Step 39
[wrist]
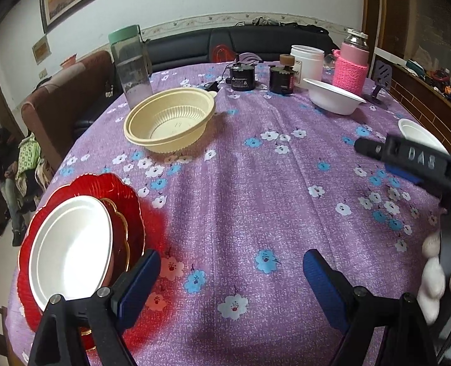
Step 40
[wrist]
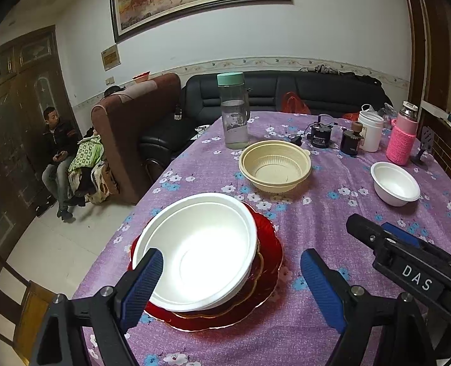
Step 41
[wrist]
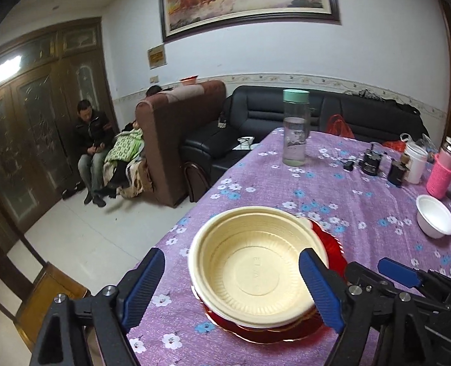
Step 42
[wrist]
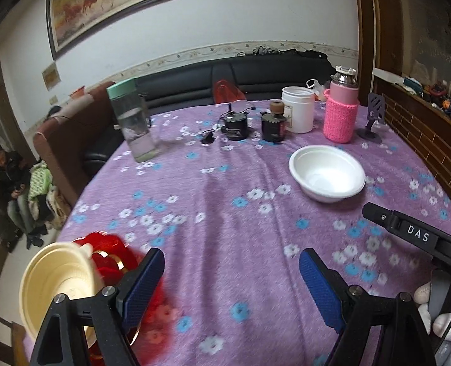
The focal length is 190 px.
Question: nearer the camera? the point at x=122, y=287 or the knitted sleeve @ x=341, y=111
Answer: the point at x=122, y=287

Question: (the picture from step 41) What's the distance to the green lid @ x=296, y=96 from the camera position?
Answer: roughly 422 millimetres

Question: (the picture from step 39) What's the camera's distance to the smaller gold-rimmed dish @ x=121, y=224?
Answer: roughly 169 millimetres

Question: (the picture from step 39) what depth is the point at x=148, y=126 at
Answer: roughly 312 millimetres

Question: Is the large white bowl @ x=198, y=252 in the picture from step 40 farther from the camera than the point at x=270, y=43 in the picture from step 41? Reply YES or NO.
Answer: NO

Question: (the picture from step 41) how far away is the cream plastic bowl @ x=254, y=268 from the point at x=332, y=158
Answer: roughly 478 millimetres

